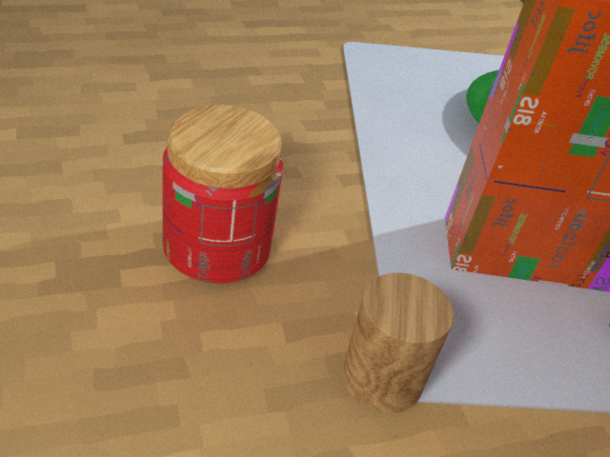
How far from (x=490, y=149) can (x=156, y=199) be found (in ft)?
0.789

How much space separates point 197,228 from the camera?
429 mm

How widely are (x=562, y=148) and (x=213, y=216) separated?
21.3 centimetres

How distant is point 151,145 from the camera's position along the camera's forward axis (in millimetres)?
568

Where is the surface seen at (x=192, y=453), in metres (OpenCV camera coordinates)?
(-0.061, 0.122, 0.377)

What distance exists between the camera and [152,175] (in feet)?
1.774

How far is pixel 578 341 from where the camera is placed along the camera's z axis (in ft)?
1.549

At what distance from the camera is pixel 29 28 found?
0.678 m

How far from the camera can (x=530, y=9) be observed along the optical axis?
16.29 inches

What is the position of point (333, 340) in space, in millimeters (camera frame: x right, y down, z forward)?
(18, 71, 447)

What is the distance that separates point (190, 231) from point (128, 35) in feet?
1.117

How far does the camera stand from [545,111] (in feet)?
1.356

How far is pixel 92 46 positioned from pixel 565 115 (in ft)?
1.481

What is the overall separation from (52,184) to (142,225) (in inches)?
3.18

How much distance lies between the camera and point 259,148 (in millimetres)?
420

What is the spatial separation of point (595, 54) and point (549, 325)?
0.183 meters

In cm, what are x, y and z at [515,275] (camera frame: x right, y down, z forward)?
(14.8, 3.3, 50.5)

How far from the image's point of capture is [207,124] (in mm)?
431
